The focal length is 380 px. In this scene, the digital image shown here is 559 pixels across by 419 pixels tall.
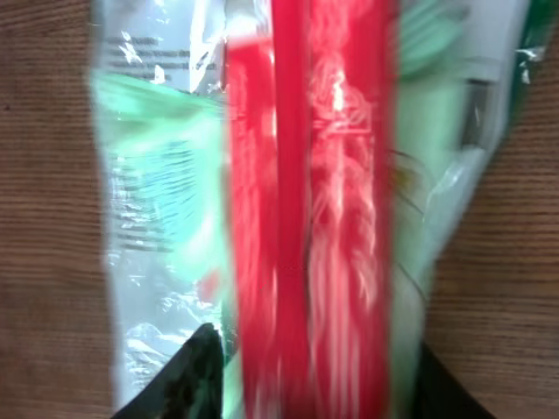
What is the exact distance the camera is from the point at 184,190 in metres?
0.13

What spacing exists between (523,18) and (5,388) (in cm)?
27.9

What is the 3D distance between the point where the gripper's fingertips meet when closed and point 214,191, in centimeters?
5.9

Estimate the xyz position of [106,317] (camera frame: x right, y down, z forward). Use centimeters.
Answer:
(-7.7, 4.9, 17.7)

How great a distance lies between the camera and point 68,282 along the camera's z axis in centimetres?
17.8

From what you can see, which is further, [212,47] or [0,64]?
[0,64]

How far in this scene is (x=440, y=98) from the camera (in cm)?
9.8

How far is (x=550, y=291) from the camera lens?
0.392 feet

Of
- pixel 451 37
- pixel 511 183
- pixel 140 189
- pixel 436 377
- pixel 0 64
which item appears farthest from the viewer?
pixel 0 64

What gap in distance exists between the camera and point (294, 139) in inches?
3.32

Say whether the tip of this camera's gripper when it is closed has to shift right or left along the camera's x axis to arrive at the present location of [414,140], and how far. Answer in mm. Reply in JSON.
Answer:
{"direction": "right", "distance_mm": 29}

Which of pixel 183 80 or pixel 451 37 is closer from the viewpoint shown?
pixel 451 37

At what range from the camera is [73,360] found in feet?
0.62

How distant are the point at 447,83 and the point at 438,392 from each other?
7.7 centimetres

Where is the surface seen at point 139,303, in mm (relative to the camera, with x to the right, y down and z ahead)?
(-54, 37, 153)

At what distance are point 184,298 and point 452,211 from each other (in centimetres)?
9.8

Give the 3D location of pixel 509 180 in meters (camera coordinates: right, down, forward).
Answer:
(0.074, -0.009, 0.115)

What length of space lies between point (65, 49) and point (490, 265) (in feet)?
0.57

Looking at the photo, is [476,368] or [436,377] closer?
[436,377]

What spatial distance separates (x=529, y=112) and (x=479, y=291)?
6.2cm

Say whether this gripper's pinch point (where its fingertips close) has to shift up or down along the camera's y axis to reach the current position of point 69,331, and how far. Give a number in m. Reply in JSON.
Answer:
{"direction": "down", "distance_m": 0.023}

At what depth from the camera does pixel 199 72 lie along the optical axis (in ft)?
0.39

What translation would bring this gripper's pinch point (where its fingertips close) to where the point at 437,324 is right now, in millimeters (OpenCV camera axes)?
(50, 8, 39)

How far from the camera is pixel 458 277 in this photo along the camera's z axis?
127mm

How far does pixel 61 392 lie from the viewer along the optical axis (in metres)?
0.20

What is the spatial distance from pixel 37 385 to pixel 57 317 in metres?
0.05

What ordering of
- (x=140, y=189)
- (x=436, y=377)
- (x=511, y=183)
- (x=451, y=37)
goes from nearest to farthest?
(x=436, y=377), (x=451, y=37), (x=511, y=183), (x=140, y=189)
